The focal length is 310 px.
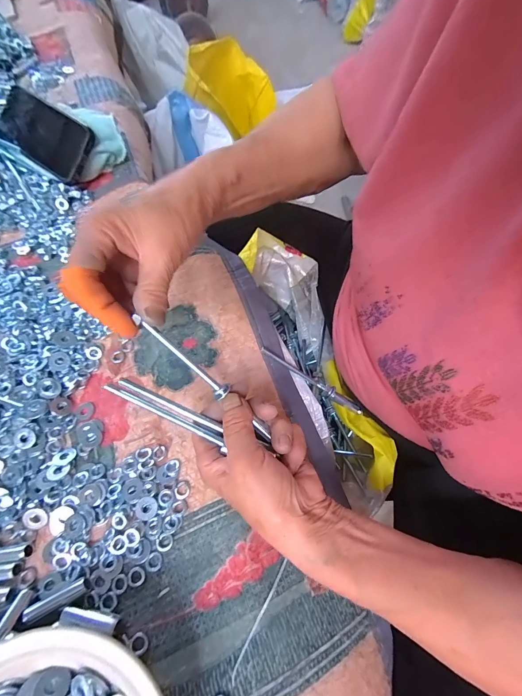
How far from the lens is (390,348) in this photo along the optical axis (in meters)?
0.27

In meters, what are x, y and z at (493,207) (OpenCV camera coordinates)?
(0.128, -0.074, 0.170)

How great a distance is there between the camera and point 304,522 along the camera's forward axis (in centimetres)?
19.3

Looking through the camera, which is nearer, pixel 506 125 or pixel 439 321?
pixel 506 125

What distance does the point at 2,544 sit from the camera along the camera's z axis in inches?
10.23

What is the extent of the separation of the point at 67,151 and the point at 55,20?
53.5 cm

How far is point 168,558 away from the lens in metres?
0.24

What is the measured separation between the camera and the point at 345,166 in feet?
1.15

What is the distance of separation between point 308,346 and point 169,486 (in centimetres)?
27.4

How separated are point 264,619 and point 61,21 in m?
1.08

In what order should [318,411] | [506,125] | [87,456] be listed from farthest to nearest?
[318,411], [87,456], [506,125]

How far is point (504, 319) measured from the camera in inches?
7.04

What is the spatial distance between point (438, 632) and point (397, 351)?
20.2cm

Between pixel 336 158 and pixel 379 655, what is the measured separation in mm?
442

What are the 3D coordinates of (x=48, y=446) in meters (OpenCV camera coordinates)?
(-0.193, 0.096, 0.301)

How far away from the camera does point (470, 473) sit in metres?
0.21

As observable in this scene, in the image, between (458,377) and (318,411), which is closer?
(458,377)

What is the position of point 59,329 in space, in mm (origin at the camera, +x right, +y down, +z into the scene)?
(-209, -12, 360)

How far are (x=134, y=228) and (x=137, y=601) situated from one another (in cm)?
27.2

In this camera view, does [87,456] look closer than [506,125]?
No

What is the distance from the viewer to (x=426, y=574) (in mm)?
186

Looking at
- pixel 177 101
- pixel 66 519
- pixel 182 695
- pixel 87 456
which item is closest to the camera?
pixel 182 695

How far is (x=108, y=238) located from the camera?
230mm
